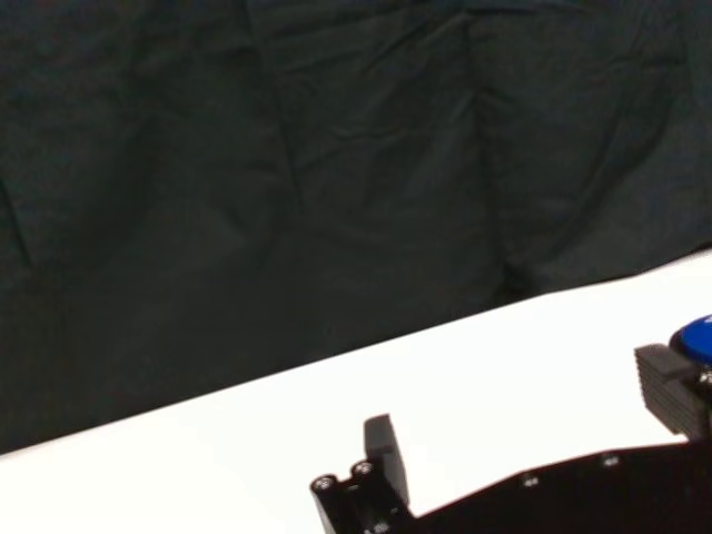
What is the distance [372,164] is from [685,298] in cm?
26.7

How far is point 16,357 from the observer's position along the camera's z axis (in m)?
0.517

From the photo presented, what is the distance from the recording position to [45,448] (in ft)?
1.766

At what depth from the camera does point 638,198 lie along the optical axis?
58.6 centimetres

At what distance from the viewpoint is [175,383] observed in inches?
21.89

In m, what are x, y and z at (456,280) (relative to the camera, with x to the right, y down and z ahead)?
(0.083, 0.001, 0.596)

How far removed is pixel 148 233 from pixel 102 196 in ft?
0.136

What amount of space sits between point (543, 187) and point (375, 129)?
161 mm

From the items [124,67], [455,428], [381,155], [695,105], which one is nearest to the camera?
[455,428]

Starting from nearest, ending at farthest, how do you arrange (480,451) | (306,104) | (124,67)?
(480,451), (124,67), (306,104)

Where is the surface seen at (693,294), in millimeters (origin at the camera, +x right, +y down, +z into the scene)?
(258, 12, 529)

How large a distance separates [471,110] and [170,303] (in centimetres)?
29.2

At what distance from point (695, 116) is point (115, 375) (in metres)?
0.530

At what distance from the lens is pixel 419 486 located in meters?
0.364

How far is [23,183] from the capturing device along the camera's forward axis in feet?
1.577

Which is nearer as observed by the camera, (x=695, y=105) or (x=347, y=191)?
(x=347, y=191)

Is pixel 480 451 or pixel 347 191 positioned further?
pixel 347 191

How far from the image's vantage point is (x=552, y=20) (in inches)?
21.18

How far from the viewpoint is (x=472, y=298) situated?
607mm

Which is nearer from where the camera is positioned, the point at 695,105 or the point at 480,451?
the point at 480,451

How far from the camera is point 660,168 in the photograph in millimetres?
582

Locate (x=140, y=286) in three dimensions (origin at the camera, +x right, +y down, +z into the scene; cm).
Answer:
(-17.4, 0.6, 52.4)

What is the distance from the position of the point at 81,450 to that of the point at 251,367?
14.3cm
